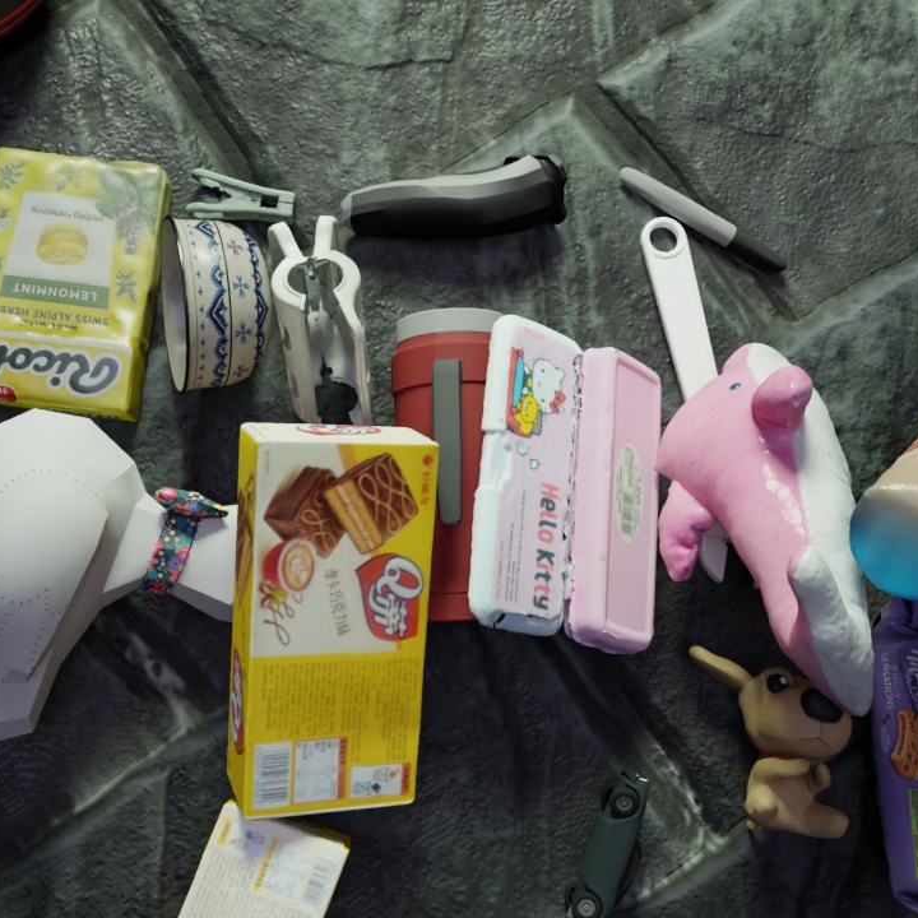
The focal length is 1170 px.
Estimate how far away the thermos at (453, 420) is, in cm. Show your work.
Edges: (457, 308), (430, 619)
Physical size across the line of sight ≈ 20.2 cm
Apparent size = √((457 − 430)² + (619 − 308)²) = 312 px
Depth = focal length × physical size ÷ apparent size = 1170 × 20.2 ÷ 312 = 75.8 cm
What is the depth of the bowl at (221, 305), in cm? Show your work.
Edges: (212, 220), (212, 388)
Physical size across the line of sight ≈ 11.0 cm
Apparent size = 388 − 220 = 168 px
Depth = focal length × physical size ÷ apparent size = 1170 × 11.0 ÷ 168 = 76.6 cm
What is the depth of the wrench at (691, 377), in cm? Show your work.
Edges: (656, 216), (724, 575)
Physical size across the line of sight ≈ 25.8 cm
Apparent size = √((724 − 656)² + (575 − 216)²) = 365 px
Depth = focal length × physical size ÷ apparent size = 1170 × 25.8 ÷ 365 = 82.7 cm
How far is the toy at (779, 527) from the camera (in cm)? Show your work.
Edges: (772, 347), (811, 682)
Physical size across the line of sight ≈ 21.1 cm
Apparent size = √((811 − 772)² + (682 − 347)²) = 337 px
Depth = focal length × physical size ÷ apparent size = 1170 × 21.1 ÷ 337 = 73.3 cm
